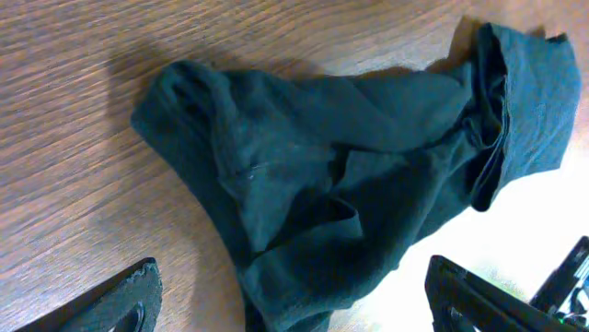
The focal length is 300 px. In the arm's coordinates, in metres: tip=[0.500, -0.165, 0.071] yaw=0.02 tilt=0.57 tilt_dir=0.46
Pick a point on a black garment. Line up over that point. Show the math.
Black garment: pixel (329, 165)
Where the gripper would land: (231, 211)
Gap right in the picture ≈ 0.059 m
Gap up in the picture ≈ 0.017 m
Picture right, in the arm's axes = (cos(yaw), sin(yaw)) = (cos(0.02), sin(0.02)) = (1.000, 0.020)
Picture up, in the arm's axes = (-sin(yaw), cos(yaw)) = (-0.020, 1.000)
Move = gap right × picture right + gap up × picture up = 0.059 × (1.000, 0.020) + 0.017 × (-0.020, 1.000) = (0.059, 0.018) m
Goal = tip + move = (0.500, -0.165) + (0.059, 0.018) = (0.559, -0.147) m
Length of the move = √(0.059² + 0.018²) = 0.062 m
Lined up already (within 0.02 m)? 0.062 ≥ 0.02, so no
